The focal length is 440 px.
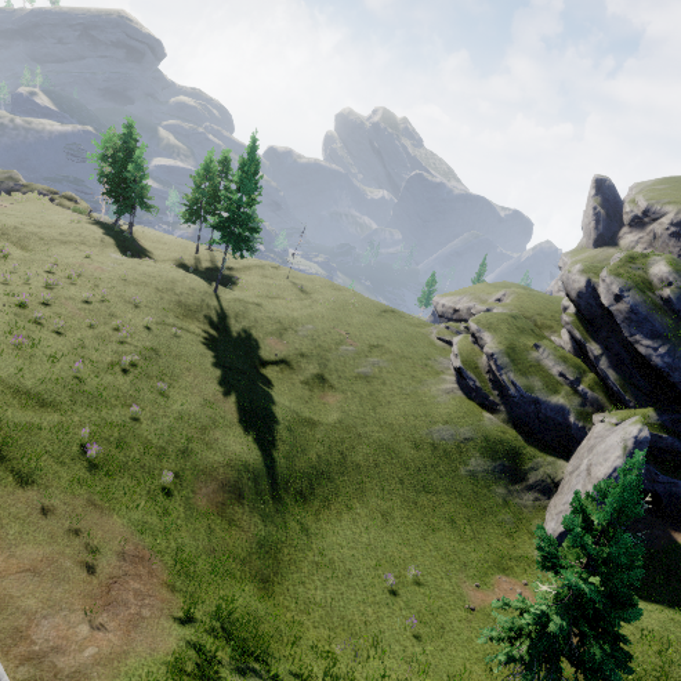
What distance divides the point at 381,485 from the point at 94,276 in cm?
2730

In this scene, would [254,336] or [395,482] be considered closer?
[395,482]

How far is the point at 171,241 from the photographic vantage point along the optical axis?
199ft

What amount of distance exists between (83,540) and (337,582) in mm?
11523

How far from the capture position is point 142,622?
1445 cm

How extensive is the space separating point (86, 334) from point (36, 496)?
14.0 m

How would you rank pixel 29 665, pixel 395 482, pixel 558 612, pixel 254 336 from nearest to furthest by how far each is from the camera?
pixel 29 665
pixel 558 612
pixel 395 482
pixel 254 336

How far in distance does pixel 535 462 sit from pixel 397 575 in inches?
562

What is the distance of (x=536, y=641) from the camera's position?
44.6 feet

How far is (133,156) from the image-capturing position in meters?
51.1

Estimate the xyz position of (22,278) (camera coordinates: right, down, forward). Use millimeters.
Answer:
(-21669, -4406, 31174)

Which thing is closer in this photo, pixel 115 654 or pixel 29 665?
pixel 29 665

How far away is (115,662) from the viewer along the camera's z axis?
1245 cm

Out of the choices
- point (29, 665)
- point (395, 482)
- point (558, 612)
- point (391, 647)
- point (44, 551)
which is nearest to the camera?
point (29, 665)

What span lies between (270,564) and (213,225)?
1151 inches

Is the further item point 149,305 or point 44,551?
point 149,305

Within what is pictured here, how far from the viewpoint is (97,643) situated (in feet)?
41.8

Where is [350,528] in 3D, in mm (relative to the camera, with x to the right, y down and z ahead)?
(610, 10395, 25817)

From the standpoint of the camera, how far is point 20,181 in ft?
221

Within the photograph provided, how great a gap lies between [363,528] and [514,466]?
41.1 ft

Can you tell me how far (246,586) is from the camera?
1979 centimetres

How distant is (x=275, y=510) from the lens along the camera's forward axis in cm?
2448

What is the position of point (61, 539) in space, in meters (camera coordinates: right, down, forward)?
(-8.97, 6.33, 15.42)
